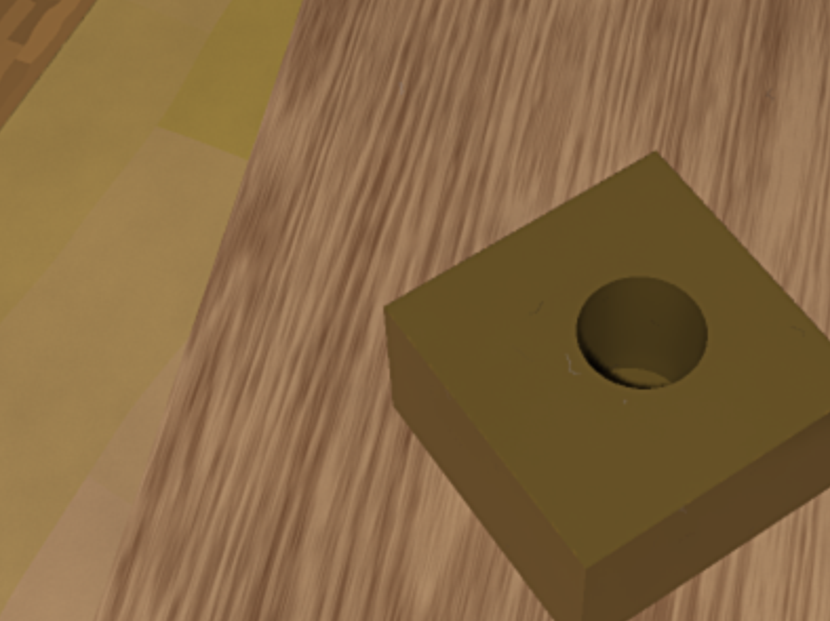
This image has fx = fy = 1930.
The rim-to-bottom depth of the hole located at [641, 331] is 51mm.
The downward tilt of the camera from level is 58°.
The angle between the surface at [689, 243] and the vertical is 90°.
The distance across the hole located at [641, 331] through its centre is 36mm.
